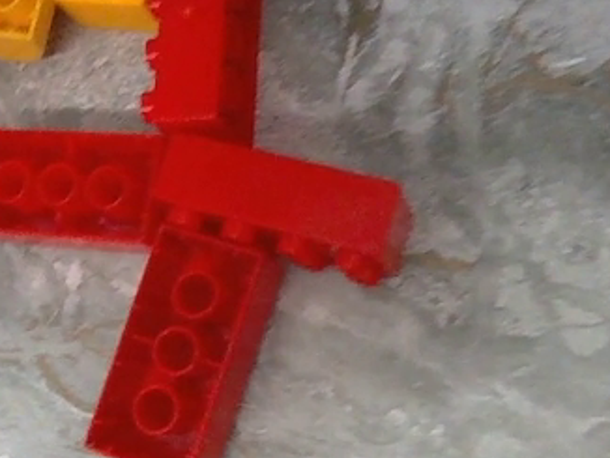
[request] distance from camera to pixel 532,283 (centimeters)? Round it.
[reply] 20
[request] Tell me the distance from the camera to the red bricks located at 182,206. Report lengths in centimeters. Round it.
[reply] 19
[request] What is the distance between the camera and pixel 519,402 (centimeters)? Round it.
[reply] 19
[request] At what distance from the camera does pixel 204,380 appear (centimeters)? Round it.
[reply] 20
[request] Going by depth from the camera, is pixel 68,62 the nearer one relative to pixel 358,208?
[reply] No
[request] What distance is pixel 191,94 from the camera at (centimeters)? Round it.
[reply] 20
